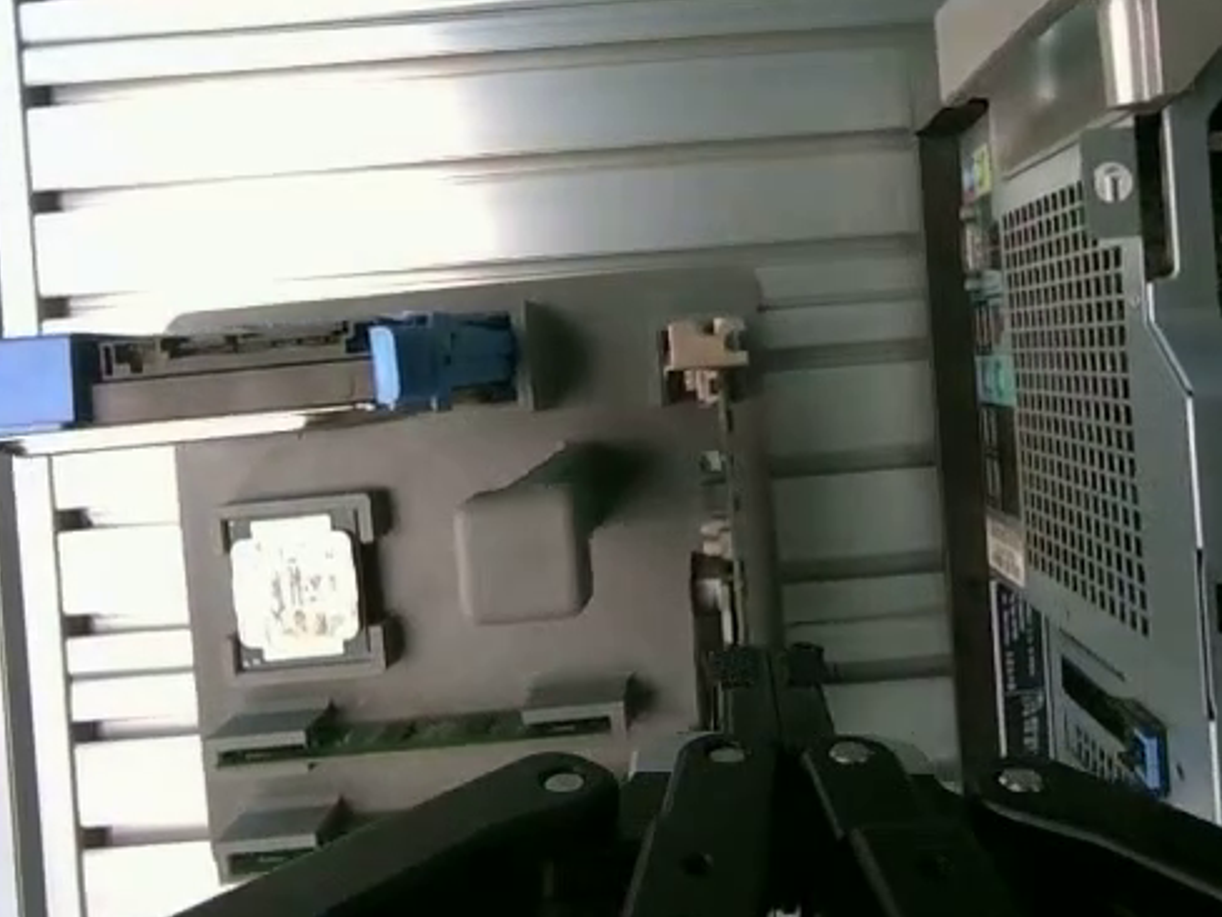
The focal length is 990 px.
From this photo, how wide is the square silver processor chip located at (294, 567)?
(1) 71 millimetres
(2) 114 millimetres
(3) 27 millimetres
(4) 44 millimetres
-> 4
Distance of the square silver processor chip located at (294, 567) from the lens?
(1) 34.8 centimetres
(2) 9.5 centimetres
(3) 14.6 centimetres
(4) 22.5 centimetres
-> 1
